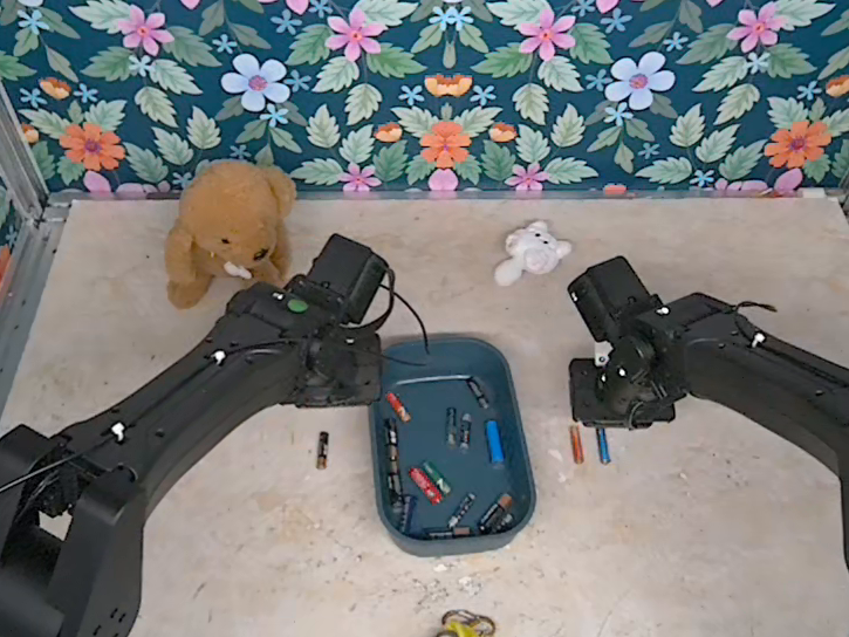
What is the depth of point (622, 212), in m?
1.228
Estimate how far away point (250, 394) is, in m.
0.596
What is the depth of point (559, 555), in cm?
90.5
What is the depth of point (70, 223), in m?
1.209
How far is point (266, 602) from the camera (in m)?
0.878
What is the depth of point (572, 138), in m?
1.197
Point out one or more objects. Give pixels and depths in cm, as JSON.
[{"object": "teal plastic storage box", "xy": [452, 430], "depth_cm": 98.2}, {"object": "small white plush bunny", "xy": [531, 248], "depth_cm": 112.0}]
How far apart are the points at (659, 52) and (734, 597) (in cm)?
65.1
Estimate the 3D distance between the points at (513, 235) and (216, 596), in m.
0.576
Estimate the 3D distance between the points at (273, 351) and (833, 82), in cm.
88.9
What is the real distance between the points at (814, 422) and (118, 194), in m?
1.007
